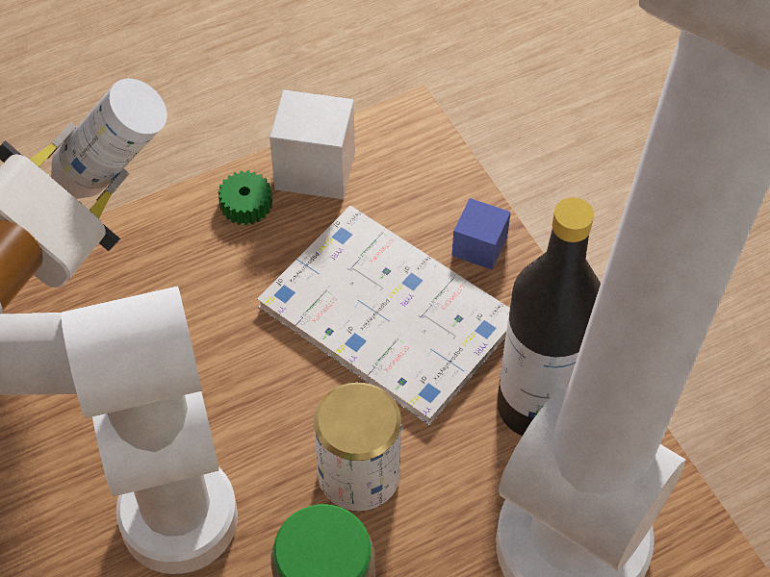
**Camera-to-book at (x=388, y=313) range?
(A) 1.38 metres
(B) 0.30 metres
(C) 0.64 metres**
(A)

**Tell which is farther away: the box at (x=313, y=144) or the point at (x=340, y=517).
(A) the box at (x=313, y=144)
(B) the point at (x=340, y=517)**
(A)

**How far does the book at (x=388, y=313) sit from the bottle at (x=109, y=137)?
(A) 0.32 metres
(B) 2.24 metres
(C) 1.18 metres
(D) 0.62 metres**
(A)

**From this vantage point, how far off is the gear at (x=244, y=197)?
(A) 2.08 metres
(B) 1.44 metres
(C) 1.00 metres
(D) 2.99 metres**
(B)

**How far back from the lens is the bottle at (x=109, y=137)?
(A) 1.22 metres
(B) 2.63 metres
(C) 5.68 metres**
(A)

